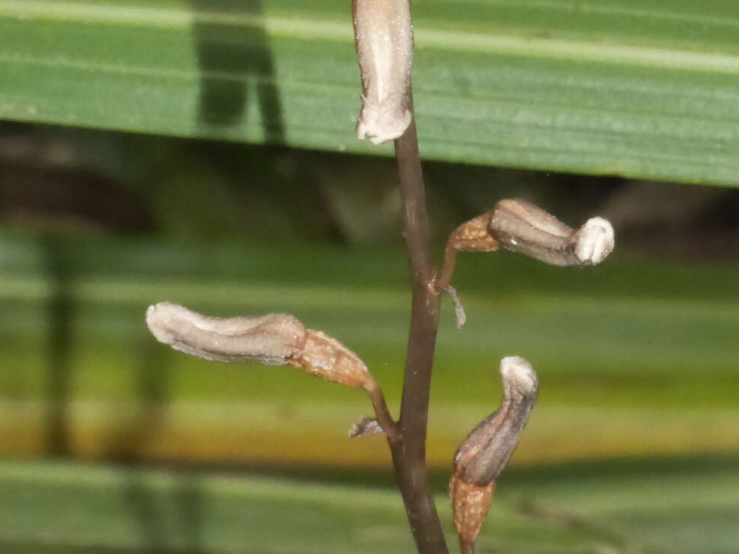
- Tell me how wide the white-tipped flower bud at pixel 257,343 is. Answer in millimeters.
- My estimate is 4 mm.
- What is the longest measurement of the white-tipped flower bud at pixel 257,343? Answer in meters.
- Roughly 0.021 m at its longest.
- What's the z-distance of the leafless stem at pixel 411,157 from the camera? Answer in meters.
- Estimated at 0.194 m.
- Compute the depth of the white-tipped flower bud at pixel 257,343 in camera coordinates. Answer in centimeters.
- Depth: 20.1 cm.
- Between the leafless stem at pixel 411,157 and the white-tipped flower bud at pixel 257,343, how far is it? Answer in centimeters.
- My estimate is 2.3 cm.
